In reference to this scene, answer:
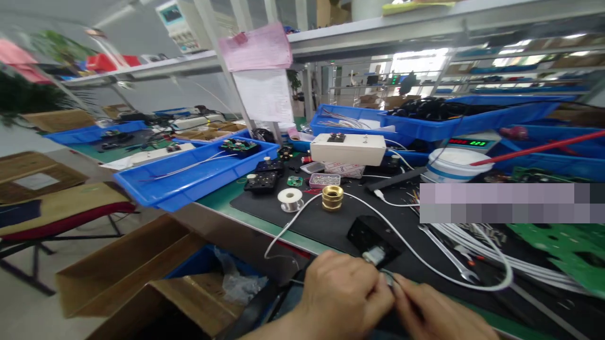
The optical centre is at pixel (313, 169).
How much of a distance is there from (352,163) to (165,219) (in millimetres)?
1045

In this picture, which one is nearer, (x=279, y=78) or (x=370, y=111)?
(x=279, y=78)

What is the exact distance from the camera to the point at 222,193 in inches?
19.35

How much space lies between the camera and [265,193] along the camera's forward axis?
1.479 ft

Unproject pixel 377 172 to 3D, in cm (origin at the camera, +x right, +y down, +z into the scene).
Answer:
(21.9, 1.5, 50.4)

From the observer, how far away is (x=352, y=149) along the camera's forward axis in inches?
15.72

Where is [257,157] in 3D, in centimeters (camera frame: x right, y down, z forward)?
(-20.9, -5.8, 54.9)

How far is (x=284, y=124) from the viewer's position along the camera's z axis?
76.6cm

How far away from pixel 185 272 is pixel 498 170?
4.290 feet

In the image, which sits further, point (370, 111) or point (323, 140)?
point (370, 111)

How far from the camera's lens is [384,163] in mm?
523

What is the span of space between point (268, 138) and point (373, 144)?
0.462 meters

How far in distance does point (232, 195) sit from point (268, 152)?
9.59 inches

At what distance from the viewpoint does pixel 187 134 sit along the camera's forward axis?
0.753 meters

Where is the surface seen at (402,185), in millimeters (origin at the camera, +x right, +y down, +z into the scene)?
(273, 67, 451)

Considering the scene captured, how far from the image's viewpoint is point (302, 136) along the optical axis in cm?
67.1

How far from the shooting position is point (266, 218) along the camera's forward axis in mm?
365

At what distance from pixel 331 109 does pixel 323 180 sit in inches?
20.98

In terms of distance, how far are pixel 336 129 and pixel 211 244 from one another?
1.004m

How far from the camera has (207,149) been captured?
642 mm
